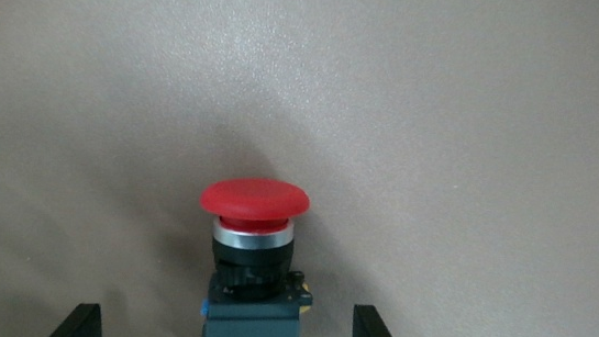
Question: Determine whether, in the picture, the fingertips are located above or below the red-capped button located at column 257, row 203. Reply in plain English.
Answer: The fingertips appear below the red-capped button located at column 257, row 203 in the picture.

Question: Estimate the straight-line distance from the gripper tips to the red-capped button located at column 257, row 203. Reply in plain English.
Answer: Estimated at 0.053 m.

